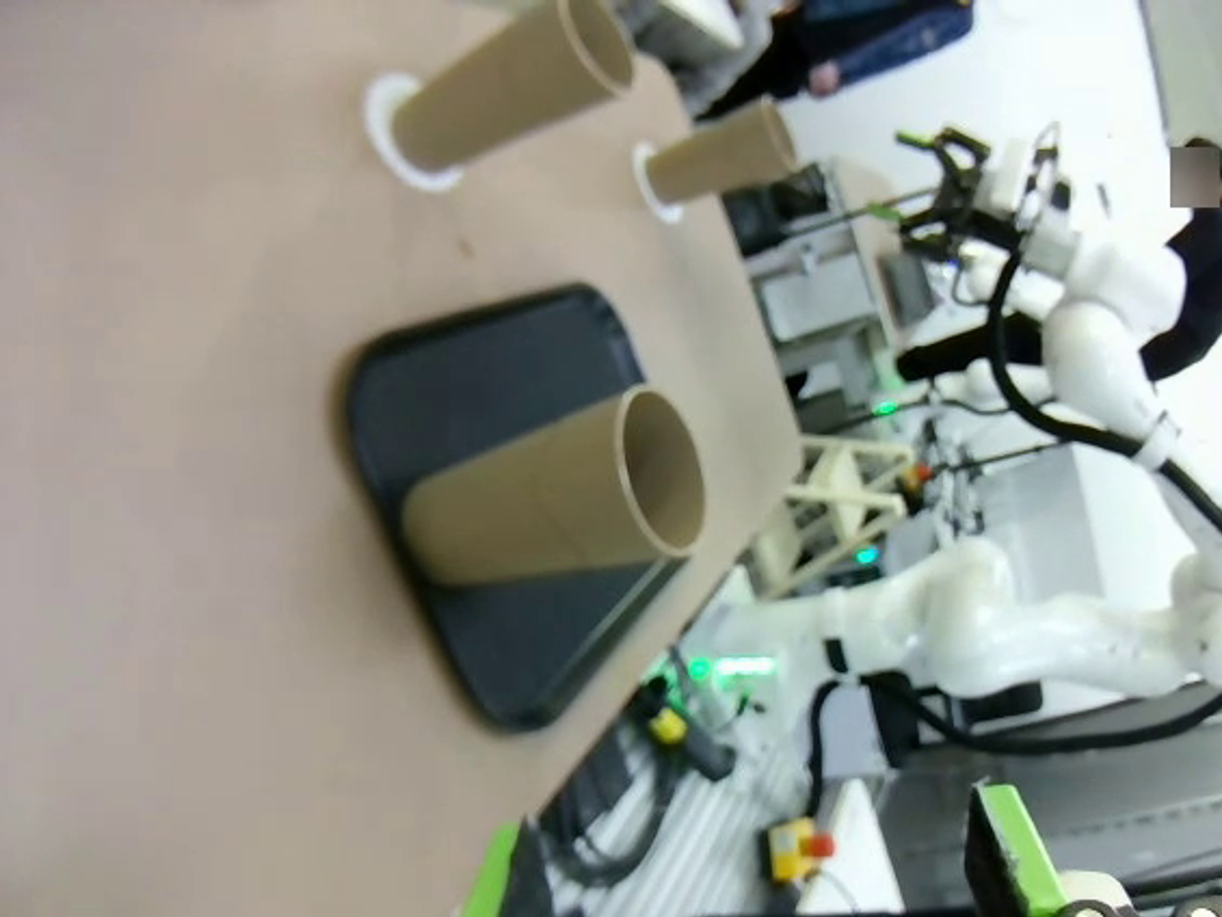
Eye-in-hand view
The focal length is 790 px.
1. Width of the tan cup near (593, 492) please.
7.3 cm
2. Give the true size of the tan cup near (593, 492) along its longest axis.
16.9 cm
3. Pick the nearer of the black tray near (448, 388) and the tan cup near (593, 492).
the tan cup
